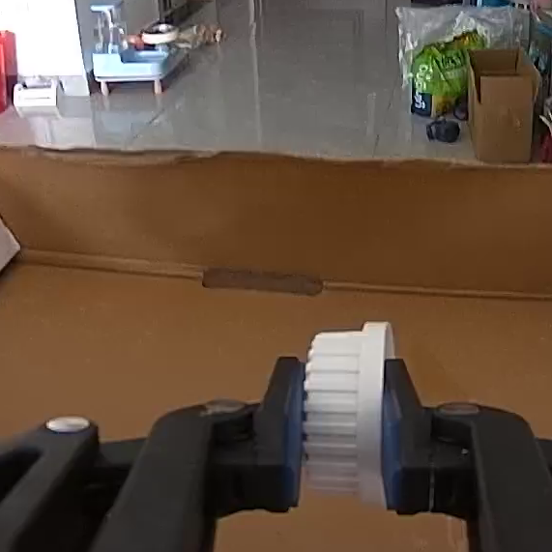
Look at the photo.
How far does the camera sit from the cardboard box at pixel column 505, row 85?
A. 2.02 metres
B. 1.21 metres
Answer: A
